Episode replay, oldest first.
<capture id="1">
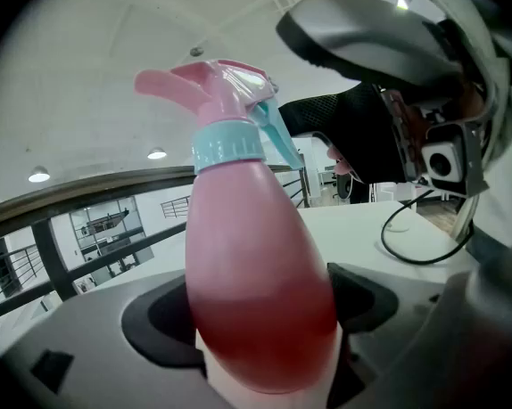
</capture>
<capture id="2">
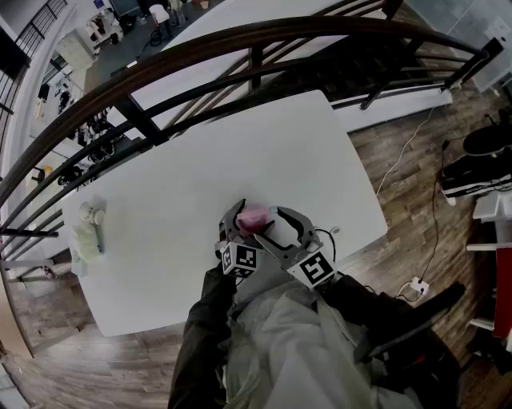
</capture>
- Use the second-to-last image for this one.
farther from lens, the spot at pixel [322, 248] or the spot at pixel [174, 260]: spot at pixel [174, 260]
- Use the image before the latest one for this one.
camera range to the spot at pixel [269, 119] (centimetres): 8.2
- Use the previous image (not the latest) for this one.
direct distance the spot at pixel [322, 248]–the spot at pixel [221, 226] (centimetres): 25.4
